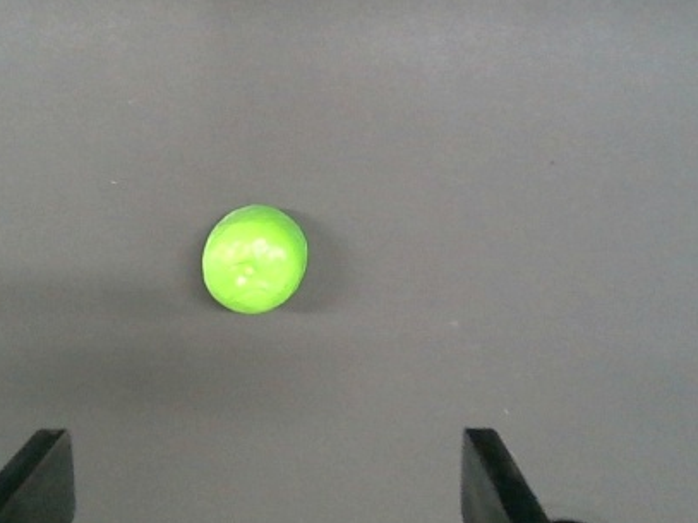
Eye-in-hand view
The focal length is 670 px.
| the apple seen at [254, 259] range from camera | 46 centimeters |
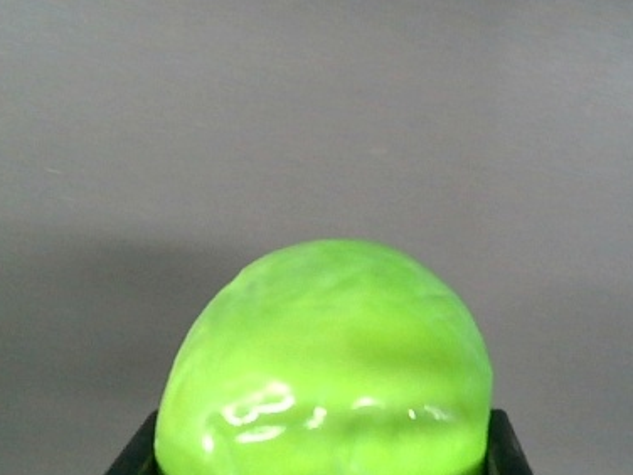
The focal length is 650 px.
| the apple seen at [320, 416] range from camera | 13 centimeters |
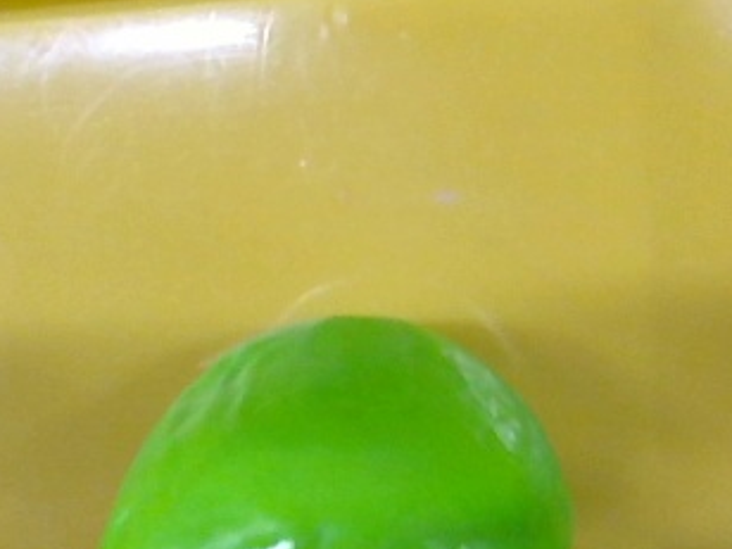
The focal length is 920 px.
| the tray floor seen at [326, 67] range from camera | 18 centimeters |
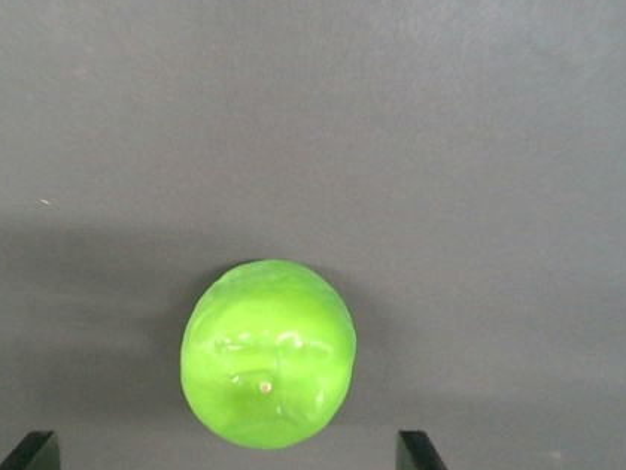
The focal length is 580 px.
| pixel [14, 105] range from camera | 26 centimeters |
